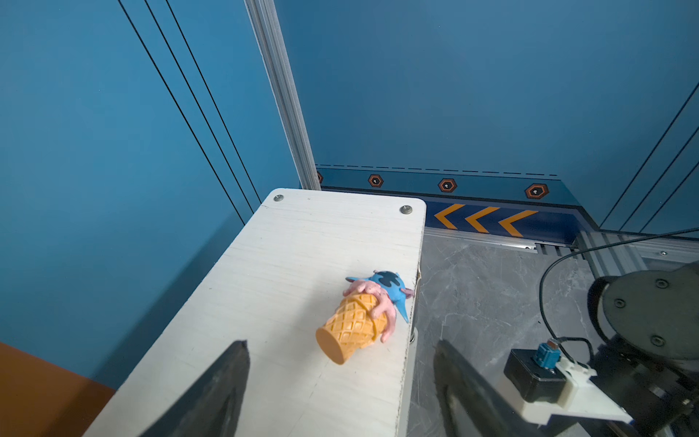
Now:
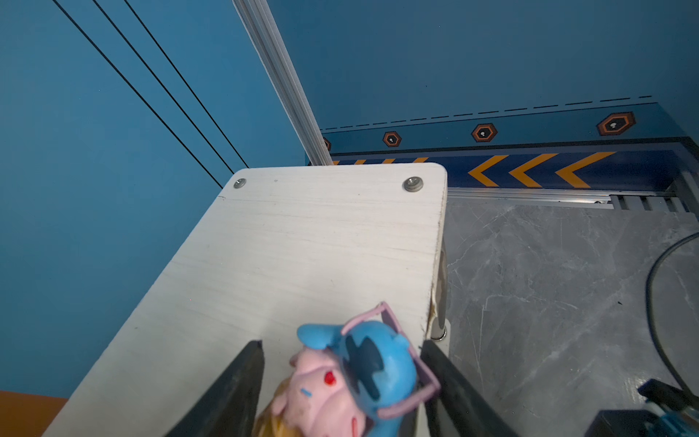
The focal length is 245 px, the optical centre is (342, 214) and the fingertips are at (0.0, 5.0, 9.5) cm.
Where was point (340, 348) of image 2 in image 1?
[375, 276]
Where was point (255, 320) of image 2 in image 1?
[307, 281]
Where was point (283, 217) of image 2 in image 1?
[318, 222]
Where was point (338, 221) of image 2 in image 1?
[359, 227]
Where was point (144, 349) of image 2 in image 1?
[223, 300]
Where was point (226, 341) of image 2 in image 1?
[288, 293]
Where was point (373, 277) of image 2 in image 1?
[384, 259]
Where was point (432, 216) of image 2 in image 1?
[418, 228]
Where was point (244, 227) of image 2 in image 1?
[288, 227]
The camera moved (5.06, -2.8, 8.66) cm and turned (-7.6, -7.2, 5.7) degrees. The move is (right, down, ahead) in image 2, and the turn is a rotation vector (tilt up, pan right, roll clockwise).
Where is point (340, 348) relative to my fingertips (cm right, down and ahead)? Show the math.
In image 1: (375, 276)
Lens distortion: small
Without the rotation = (375, 276) rotated by (7.6, 7.2, -5.7) degrees = (410, 238)
Disparity in y = 238 - 348 = -110 px
Pixels from centre = 238 - 214 = 24 px
Depth = (focal length * move down - pixels from centre * move ahead) / disparity = (245 * (-2.8) - 24 * 8.66) / (-110) = (-686 - 207.84) / (-110) = -893.84 / (-110) = 8.1 cm
Right of the camera ~ -0.1 cm
Down from the camera ~ 4.2 cm
Offset = (right, down, depth) - fingertips = (-0.1, 4.2, 8.1) - (0.0, 5.0, 9.5) = (-0.1, -0.8, -1.4) cm
Between the fingers? maybe
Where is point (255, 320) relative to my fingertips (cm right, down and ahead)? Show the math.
In image 1: (307, 281)
Lens distortion: small
Without the rotation = (307, 281) rotated by (7.6, 7.2, -5.7) degrees = (344, 248)
Disparity in x = 344 - 255 = 89 px
Pixels from centre = 344 - 342 = 2 px
Depth = (focal length * move right - pixels from centre * move ahead) / disparity = (245 * 5.06 - 2 * 8.66) / 89 = (1239.7 - 17.32) / 89 = 1222.38 / 89 = 13.7 cm
Right of the camera ~ -4.9 cm
Down from the camera ~ 5.6 cm
Offset = (right, down, depth) - fingertips = (-4.9, 5.6, 13.7) - (0.0, 5.0, 9.5) = (-4.9, 0.6, 4.2) cm
Between the fingers? no
